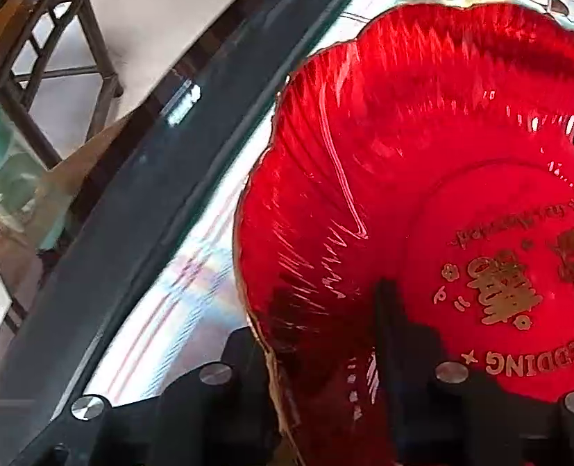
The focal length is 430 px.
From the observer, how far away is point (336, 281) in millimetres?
126

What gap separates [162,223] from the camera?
0.478 feet

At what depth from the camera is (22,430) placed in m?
0.114

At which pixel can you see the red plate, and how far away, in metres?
(498,226), 0.142 metres

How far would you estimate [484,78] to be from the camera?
0.151 meters

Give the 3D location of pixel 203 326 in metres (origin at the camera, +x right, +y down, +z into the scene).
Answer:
(-0.026, 0.030, 0.130)

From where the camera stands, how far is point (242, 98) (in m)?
0.169

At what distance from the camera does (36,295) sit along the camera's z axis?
13.5cm

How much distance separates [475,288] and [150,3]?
60.49 inches

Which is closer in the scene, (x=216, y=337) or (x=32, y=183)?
(x=216, y=337)

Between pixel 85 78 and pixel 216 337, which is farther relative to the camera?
pixel 85 78

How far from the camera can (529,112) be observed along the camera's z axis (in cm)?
15.5

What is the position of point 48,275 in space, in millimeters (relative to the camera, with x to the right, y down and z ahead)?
(-88, 18, 140)

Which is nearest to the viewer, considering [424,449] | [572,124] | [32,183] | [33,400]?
[424,449]

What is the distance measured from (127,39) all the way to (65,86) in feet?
0.881

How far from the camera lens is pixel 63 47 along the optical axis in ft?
3.860

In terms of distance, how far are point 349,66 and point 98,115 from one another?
1.065m

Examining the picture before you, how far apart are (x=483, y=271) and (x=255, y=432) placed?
3.82 inches
